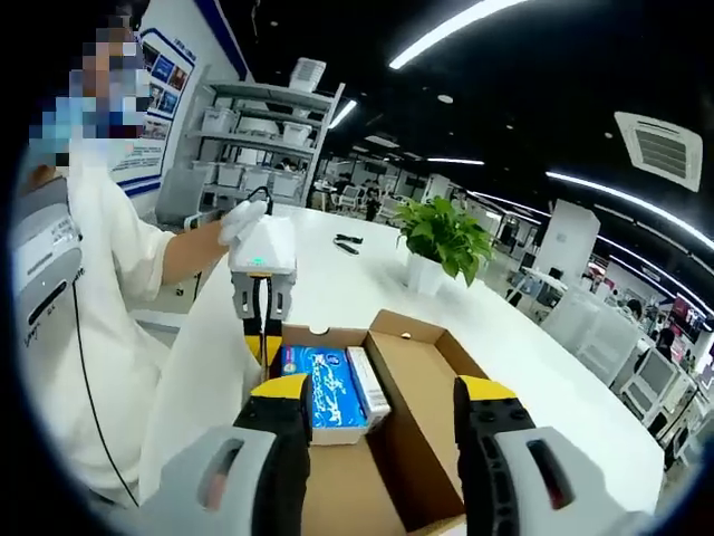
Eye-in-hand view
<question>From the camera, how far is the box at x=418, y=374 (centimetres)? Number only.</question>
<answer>30</answer>
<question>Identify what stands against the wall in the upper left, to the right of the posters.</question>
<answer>It is a grey shelving unit holding several bins.</answer>
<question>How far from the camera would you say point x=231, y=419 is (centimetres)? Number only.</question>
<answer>21</answer>
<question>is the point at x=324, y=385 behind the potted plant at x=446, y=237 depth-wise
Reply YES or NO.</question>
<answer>NO</answer>
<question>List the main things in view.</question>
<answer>Potted plant, cardboard box, blue and white packages, white table, shelves with bins, grippers, person, ceiling lights, chairs</answer>
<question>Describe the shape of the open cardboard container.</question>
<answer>It is a rectangular box with an open lid.</answer>
